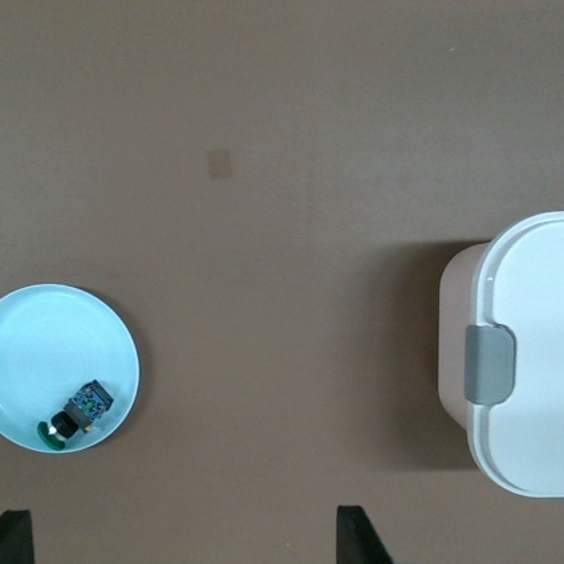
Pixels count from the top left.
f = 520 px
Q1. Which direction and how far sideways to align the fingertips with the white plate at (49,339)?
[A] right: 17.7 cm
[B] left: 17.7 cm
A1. B

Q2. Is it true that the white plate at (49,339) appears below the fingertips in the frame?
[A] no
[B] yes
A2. A

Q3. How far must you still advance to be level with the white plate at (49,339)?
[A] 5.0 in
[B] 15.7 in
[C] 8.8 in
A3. B

